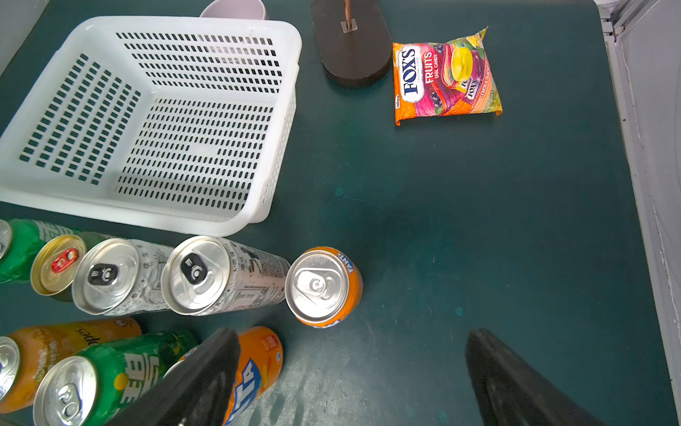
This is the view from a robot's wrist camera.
Prompt: Which is the far one, the point at (393, 227) or the orange can located at (321, 286)? Reply in plain English.
Response: It's the point at (393, 227).

Prompt: Can you tell me which is farther away, the point at (392, 387) or the point at (580, 106)? Reply in plain English.
Response: The point at (580, 106) lies farther out.

Prompt: Who's farther from the camera here, the point at (389, 131) or the point at (102, 388)? Reply in plain English.
Response: The point at (389, 131) is more distant.

Prompt: The point at (484, 213): more than 22 centimeters from the lens or not? Write 1 for yes and 0 for no.
Response: 1

